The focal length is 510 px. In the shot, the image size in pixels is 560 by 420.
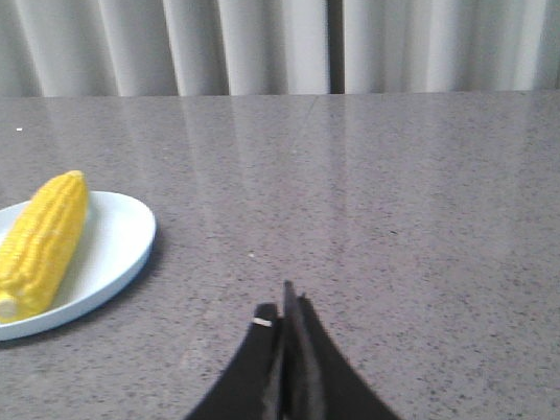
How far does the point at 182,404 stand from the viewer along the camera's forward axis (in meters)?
0.293

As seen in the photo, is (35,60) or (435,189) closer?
(435,189)

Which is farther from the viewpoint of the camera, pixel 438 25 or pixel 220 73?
pixel 220 73

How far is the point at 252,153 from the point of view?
0.591 meters

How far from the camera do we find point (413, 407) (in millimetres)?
279

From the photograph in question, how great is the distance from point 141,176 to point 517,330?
399 mm

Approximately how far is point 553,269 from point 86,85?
2.491 feet

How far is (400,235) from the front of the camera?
420 millimetres

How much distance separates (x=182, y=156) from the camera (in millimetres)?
599

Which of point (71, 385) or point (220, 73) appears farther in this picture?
point (220, 73)

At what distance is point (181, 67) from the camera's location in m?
0.784

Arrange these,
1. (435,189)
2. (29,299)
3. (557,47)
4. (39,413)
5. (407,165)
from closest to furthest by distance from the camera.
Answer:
1. (39,413)
2. (29,299)
3. (435,189)
4. (407,165)
5. (557,47)

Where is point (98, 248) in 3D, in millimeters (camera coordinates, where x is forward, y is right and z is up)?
(439, -154, -32)

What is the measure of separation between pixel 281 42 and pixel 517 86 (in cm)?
33.3

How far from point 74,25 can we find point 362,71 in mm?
460

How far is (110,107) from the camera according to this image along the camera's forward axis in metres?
0.784

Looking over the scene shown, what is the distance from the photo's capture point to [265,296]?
367mm

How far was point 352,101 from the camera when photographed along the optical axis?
715mm

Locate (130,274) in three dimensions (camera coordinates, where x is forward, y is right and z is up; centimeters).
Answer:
(38.2, -11.1, -4.7)

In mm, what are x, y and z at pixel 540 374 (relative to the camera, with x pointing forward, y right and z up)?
(291, 145, -91)

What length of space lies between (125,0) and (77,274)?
0.508 m

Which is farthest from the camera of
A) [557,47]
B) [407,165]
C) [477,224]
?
[557,47]

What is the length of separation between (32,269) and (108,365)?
89mm
